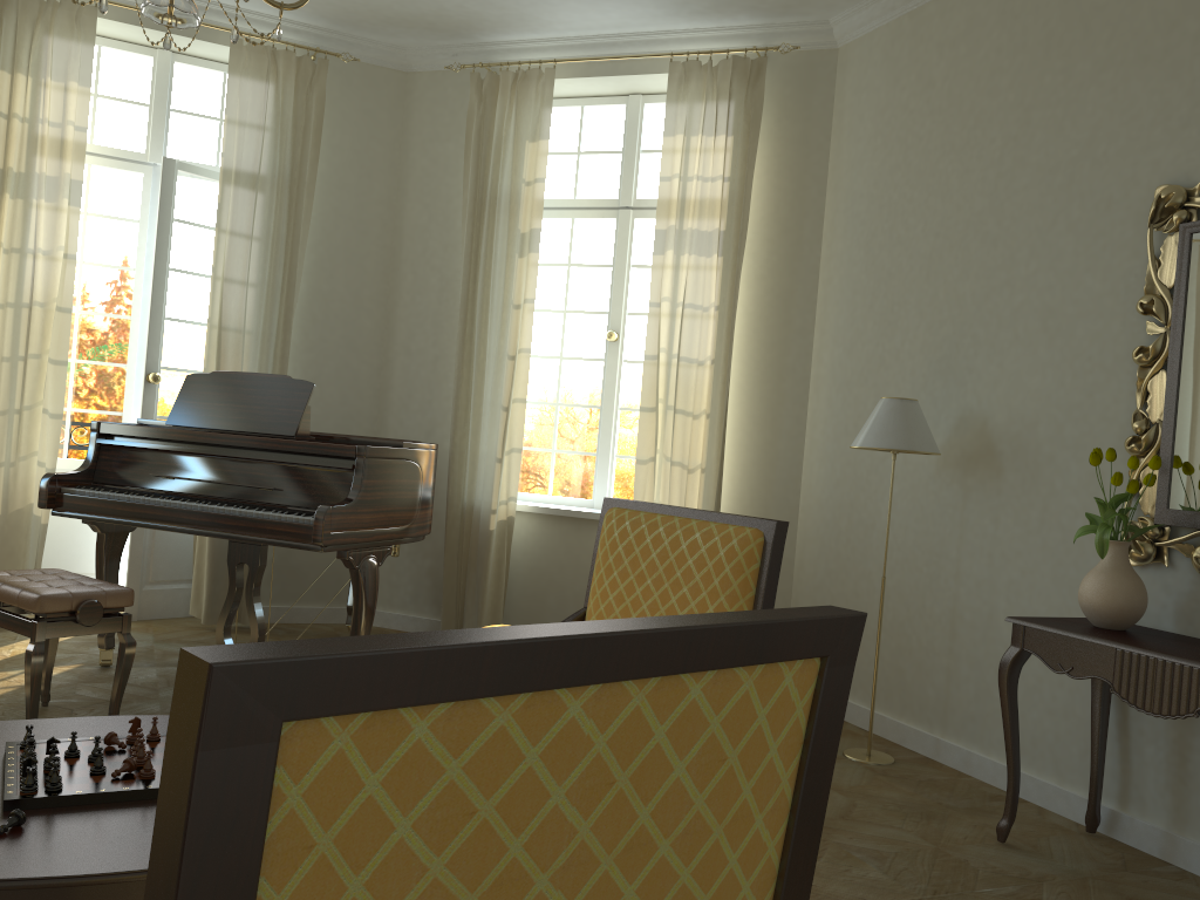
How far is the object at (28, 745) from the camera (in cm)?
203.9
